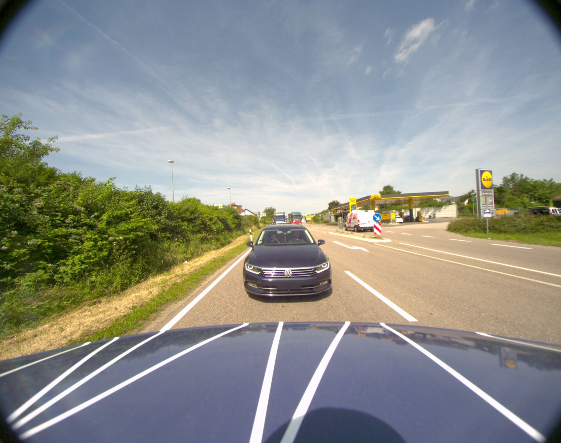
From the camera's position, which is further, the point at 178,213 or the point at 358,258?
the point at 178,213

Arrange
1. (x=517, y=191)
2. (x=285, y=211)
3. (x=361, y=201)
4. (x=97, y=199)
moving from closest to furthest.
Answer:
1. (x=97, y=199)
2. (x=361, y=201)
3. (x=285, y=211)
4. (x=517, y=191)

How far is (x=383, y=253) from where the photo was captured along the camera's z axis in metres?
9.36

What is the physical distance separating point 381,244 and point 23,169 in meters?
15.9

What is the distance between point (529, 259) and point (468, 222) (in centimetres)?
1242

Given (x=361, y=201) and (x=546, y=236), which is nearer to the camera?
(x=546, y=236)

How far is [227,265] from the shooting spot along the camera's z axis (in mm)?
7909

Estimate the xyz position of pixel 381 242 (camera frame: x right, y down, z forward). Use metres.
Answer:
(6.24, 1.15, 12.31)

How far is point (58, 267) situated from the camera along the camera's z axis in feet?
17.8

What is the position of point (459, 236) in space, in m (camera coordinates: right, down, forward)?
(13.94, 1.04, 15.43)

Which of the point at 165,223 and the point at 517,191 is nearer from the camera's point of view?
the point at 165,223

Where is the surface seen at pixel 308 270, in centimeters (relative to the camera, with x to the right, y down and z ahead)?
(51, 87, 370)

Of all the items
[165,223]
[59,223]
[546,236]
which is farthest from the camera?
[546,236]

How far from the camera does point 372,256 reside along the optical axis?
870cm

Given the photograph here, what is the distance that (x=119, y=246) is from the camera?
262 inches

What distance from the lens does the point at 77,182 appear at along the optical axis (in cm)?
797

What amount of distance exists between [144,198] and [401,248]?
13.9 metres

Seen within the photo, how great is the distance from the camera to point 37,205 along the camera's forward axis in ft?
19.7

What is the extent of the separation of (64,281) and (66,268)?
42cm

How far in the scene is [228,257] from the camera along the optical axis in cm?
951

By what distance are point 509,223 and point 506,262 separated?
11.1 meters

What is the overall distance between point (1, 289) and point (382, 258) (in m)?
11.3

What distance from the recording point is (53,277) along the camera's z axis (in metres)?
5.33
